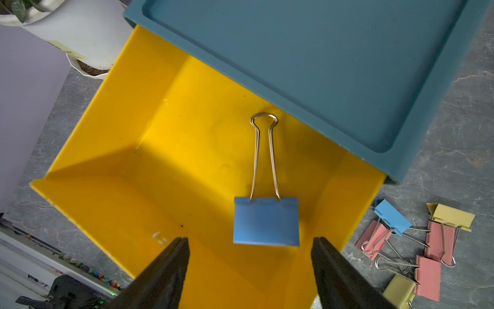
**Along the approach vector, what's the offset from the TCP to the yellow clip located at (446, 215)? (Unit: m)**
0.13

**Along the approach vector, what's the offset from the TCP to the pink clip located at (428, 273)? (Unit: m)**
0.09

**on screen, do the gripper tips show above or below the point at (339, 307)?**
above

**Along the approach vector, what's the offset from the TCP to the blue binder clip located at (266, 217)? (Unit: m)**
0.04

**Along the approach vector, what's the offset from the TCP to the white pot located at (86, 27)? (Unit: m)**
0.26

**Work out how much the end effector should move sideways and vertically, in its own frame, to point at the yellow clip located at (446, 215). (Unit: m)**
right 0.30, down 0.11

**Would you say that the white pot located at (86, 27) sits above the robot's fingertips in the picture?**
yes

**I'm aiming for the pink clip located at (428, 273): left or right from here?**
right

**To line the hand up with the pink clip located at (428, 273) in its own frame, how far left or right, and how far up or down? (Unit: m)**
right 0.26, down 0.18

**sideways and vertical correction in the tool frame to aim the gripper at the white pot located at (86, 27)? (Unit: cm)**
left 26, up 13

